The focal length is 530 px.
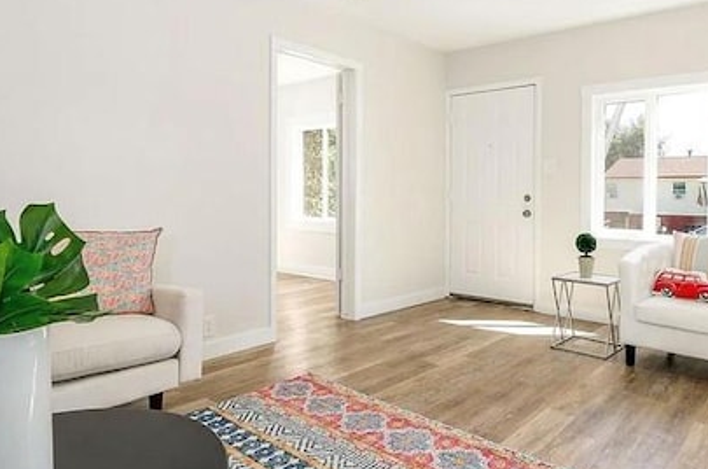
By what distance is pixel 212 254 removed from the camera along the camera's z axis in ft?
11.2

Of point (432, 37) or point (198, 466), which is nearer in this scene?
point (198, 466)

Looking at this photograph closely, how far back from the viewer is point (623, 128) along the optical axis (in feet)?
12.6

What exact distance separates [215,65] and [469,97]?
243 cm

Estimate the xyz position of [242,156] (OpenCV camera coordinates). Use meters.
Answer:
(-0.71, -0.51, 3.53)

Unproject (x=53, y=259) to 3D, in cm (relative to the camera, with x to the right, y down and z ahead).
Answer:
(-58, 5, 112)

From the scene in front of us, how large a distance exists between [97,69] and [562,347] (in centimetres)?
316

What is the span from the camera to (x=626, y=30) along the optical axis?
12.2 feet

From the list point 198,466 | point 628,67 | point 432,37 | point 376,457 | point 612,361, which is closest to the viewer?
point 198,466

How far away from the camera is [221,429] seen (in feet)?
7.63

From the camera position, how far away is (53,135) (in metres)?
2.83

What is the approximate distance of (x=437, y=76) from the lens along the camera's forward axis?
4.93m

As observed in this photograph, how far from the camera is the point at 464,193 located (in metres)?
4.93

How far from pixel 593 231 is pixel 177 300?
3.08m

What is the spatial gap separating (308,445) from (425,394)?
0.74 meters

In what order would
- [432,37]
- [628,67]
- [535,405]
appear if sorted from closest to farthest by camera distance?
[535,405], [628,67], [432,37]

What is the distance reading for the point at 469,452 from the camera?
2.04 meters

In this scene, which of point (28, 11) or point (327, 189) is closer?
point (28, 11)

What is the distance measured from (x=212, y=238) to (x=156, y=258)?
0.39 m

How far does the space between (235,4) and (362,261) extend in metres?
2.09

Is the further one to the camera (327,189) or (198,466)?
(327,189)

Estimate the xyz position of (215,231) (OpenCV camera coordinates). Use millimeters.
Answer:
(-846, -25, 3434)

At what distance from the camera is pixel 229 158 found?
11.4ft
